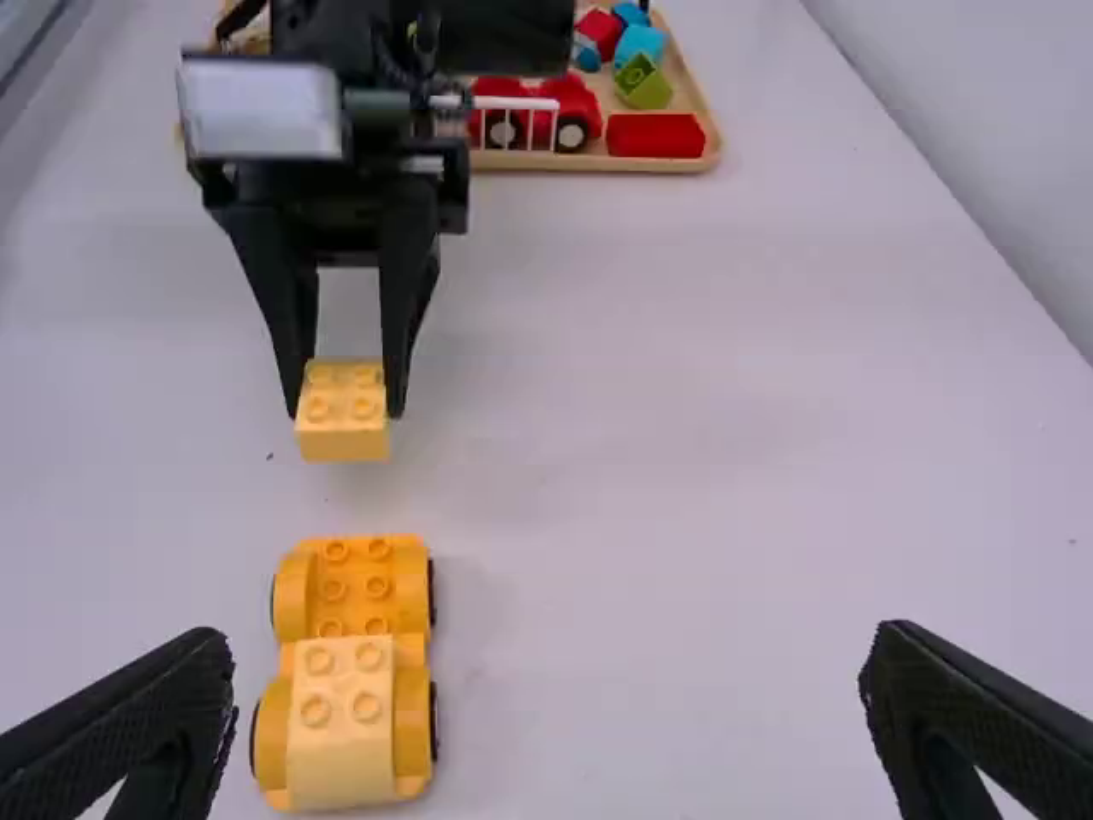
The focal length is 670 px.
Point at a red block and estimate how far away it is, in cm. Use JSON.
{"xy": [658, 139], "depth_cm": 46.5}
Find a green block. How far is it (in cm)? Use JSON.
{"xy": [644, 82], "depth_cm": 50.9}
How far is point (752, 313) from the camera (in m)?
0.40
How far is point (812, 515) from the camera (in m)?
0.32
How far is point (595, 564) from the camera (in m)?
0.29
